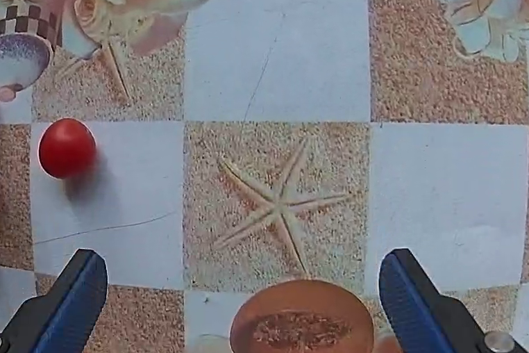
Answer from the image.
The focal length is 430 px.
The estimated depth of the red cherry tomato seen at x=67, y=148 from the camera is 14.0 cm.
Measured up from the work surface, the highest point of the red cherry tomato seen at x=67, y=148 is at 1.7 cm.
